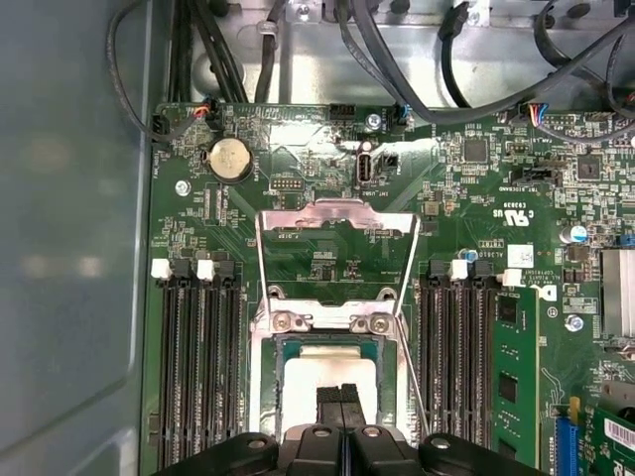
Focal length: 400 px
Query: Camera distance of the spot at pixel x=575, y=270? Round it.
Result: ~19 centimetres
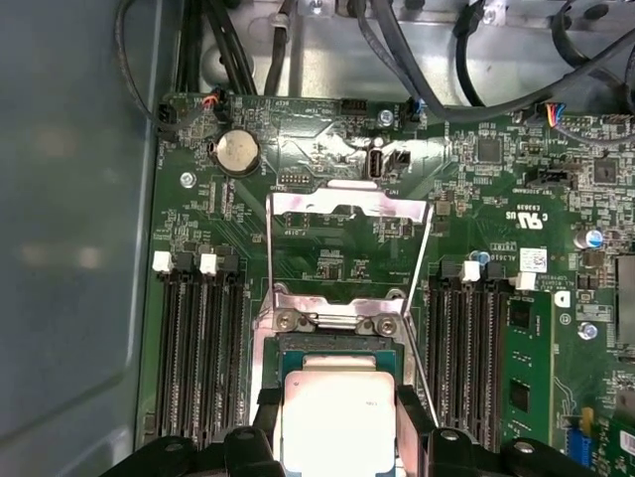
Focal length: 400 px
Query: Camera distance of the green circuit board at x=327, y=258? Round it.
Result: ~19 centimetres
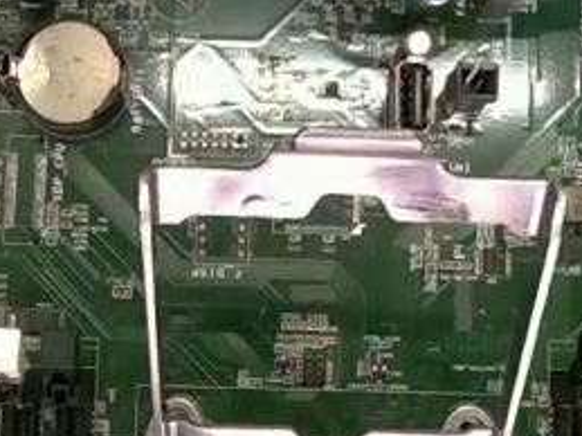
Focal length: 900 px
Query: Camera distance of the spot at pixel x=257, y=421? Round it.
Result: ~17 centimetres
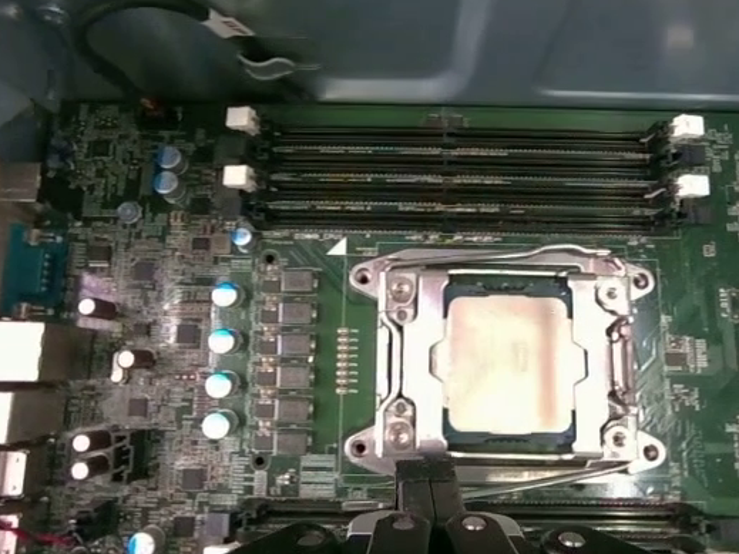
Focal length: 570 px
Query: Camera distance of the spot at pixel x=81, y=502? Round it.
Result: ~18 centimetres
